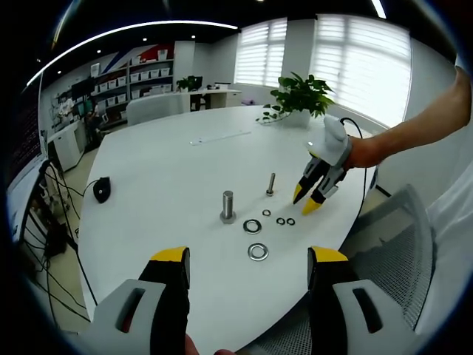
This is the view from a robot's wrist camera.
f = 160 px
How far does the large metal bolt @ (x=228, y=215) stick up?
6.6 cm.
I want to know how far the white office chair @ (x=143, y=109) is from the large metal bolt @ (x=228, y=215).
98.1 cm.
